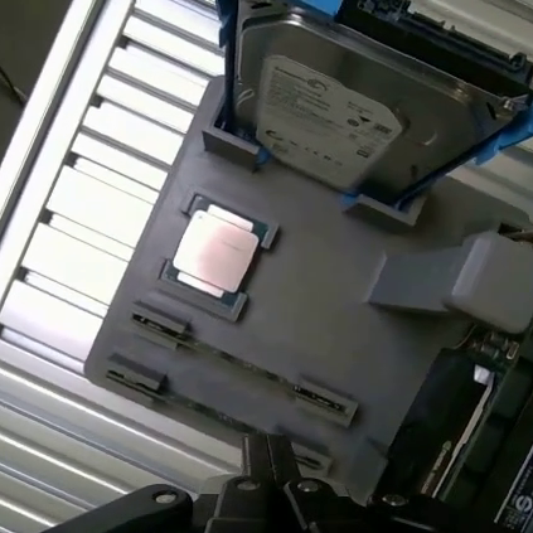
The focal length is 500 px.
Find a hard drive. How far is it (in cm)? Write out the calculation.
Position in the image: (371, 100)
Edge pixels: (235, 33), (478, 144)
Span in pixels = √((478 - 235)² + (144 - 33)²) = 267 px
Real span ≈ 9.8 cm
Depth = focal length · real span / span in pixels = 500 · 9.8 / 267 = 18.4 cm
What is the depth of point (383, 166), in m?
0.236
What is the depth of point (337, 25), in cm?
15.5
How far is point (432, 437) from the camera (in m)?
0.244
